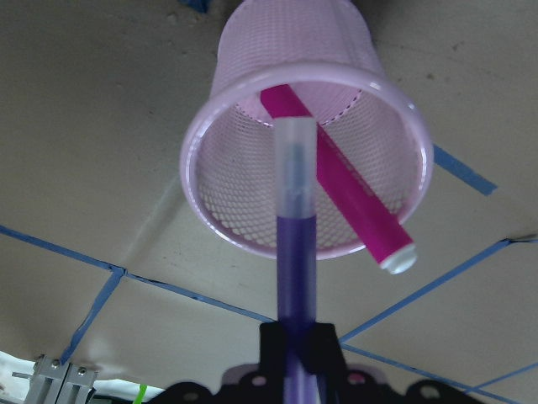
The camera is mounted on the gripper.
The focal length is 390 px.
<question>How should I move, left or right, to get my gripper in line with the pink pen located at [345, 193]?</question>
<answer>Right.</answer>
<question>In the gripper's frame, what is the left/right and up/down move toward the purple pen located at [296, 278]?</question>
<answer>Left 0.3 centimetres, up 3.2 centimetres.</answer>
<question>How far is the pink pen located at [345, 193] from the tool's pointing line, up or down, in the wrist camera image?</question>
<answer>Up 6.3 centimetres.</answer>
